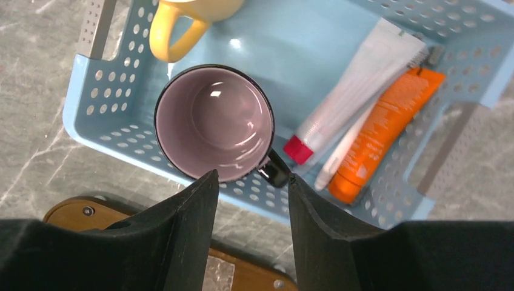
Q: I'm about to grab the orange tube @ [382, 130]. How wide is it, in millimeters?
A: I'd say 33 mm.
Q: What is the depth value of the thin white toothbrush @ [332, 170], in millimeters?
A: Roughly 278 mm.
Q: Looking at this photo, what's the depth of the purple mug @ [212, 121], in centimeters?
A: Roughly 27.4 cm from the viewpoint.
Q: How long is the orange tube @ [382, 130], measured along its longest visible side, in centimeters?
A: 14.8 cm.
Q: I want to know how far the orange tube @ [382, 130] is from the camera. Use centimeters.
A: It's about 25.1 cm away.
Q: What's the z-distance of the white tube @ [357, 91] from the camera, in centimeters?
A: It's 24.4 cm away.
